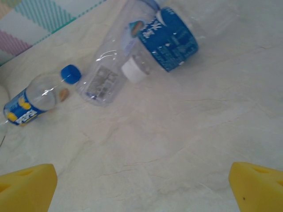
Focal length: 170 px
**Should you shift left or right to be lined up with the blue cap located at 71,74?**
Left, that's it.

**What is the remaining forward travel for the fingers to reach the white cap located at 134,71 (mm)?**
144 mm.

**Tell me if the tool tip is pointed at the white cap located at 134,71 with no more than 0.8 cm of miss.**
no

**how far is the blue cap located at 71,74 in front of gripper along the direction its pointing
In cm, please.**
Around 21.0 cm to go.

